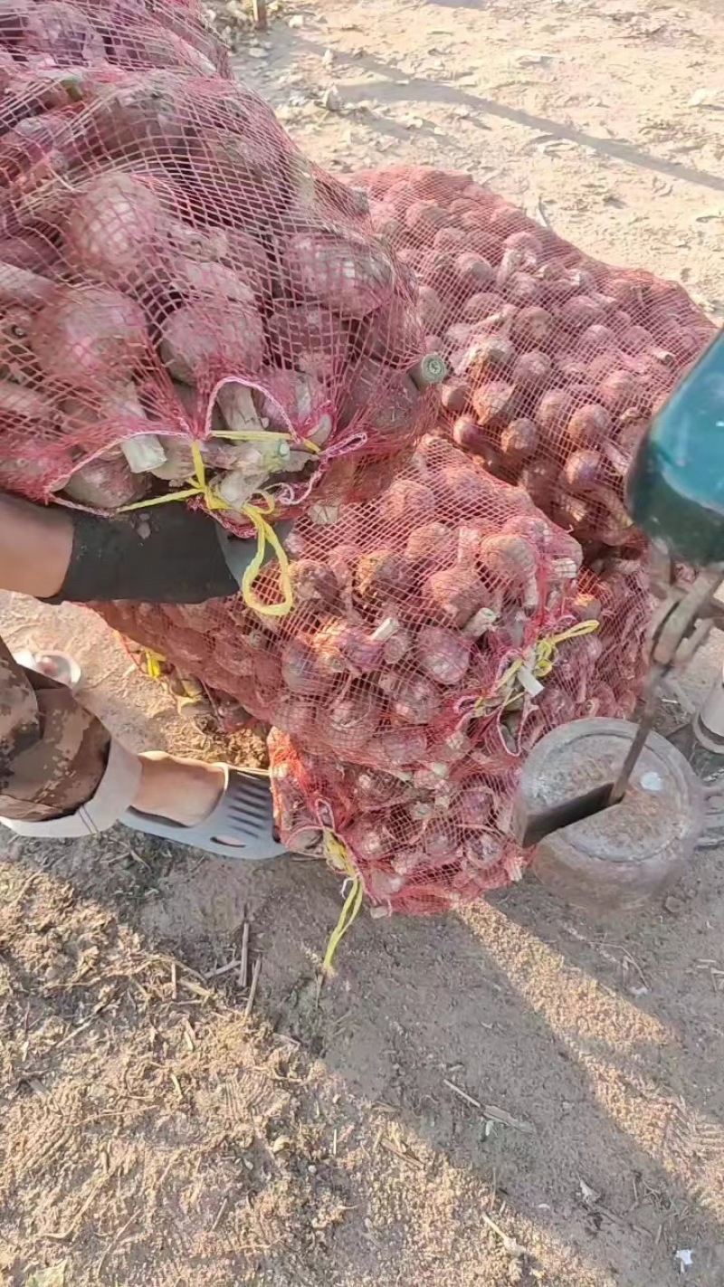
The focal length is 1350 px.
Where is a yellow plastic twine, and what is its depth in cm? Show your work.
Position in the image: (257, 525)
Opposite edges: (193, 443), (290, 607)
Apparent span = sqrt((290 - 193)**2 + (607 - 443)**2) = 191 px
Physical span ~ 18.8 cm
Depth = focal length * physical span / apparent span = 1350 * 18.8 / 191 = 132.9 cm
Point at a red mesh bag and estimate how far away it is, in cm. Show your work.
Position in the image: (400, 623)
Opposite edges: (110, 623), (589, 596)
Apparent span = sqrt((589 - 110)**2 + (623 - 596)**2) = 480 px
Physical span ~ 56.3 cm
Depth = focal length * physical span / apparent span = 1350 * 56.3 / 480 = 158.3 cm
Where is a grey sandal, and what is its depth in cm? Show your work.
Position in the image: (223, 823)
Opposite edges: (124, 825), (272, 817)
Apparent span = sqrt((272 - 124)**2 + (825 - 817)**2) = 148 px
Physical span ~ 21.0 cm
Depth = focal length * physical span / apparent span = 1350 * 21.0 / 148 = 191.6 cm
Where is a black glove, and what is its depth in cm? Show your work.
Position in the image: (157, 557)
Opposite edges: (70, 563), (272, 552)
Apparent span = sqrt((272 - 70)**2 + (563 - 552)**2) = 202 px
Physical span ~ 21.0 cm
Depth = focal length * physical span / apparent span = 1350 * 21.0 / 202 = 140.3 cm
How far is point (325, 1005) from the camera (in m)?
1.804
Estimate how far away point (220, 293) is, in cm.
119.6
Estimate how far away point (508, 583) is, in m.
1.548
